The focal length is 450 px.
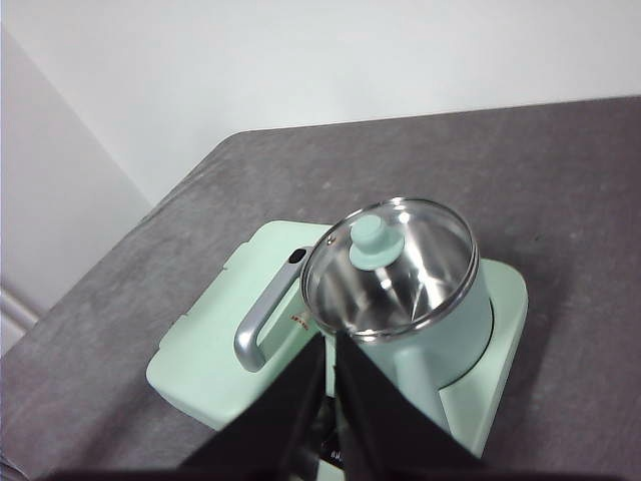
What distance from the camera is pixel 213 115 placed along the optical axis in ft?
3.737

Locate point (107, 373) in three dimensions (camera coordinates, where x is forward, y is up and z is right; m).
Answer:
(0.655, -0.194, -0.319)

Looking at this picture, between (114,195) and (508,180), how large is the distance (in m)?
1.339

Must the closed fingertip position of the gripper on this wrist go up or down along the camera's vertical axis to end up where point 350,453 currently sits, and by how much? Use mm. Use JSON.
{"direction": "down", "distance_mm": 18}

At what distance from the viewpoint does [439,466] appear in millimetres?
66

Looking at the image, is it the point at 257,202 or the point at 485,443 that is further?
the point at 257,202

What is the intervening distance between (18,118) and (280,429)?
5.079ft

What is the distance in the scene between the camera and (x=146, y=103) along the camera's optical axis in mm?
1243

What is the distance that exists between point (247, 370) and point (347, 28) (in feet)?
2.013

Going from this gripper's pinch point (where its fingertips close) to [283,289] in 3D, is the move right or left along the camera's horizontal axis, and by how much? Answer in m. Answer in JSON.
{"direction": "left", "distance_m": 0.046}

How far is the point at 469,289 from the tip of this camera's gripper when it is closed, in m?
0.249

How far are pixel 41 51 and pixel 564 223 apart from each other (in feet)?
4.756

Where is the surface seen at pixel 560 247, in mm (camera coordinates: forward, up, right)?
(505, -9, 258)

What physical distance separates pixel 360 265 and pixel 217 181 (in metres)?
0.671

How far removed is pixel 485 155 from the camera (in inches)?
26.54

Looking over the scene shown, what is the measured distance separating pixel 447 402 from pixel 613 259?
0.247m

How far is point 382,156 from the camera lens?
2.578ft

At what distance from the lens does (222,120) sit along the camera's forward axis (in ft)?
3.729

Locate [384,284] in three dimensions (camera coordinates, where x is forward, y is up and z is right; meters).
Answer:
(0.408, -0.041, 0.050)

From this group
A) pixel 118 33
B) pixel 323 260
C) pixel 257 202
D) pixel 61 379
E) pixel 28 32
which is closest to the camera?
pixel 323 260

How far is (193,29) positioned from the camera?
96.2cm

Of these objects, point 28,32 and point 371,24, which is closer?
point 371,24

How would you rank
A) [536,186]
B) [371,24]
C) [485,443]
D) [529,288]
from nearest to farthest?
[485,443] → [529,288] → [536,186] → [371,24]

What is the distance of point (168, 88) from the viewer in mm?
1149

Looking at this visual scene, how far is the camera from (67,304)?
0.843 meters

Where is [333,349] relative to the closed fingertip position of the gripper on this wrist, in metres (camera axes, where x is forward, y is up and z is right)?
(0.304, -0.075, 0.003)

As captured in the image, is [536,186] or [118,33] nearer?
[536,186]
